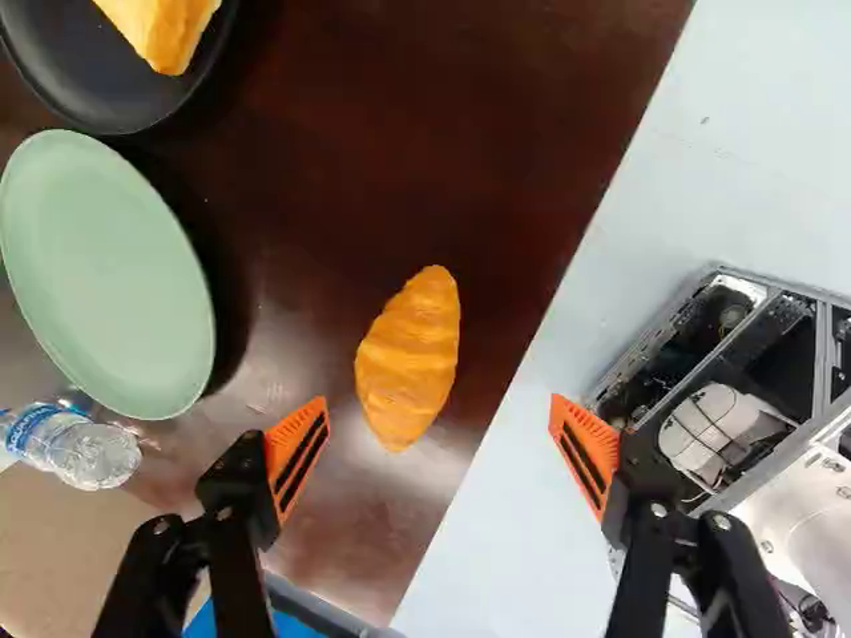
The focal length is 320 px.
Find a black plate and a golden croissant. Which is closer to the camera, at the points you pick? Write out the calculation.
Black plate: at (128, 103), depth ≈ 21.6 cm
Golden croissant: at (406, 359), depth ≈ 19.3 cm
Compare the depths: 19.3 < 21.6
Closer to the camera: golden croissant
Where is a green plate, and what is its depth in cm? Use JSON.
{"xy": [104, 271], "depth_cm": 27.7}
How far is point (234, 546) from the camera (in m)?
0.098
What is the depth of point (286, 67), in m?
0.193
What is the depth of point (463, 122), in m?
0.182
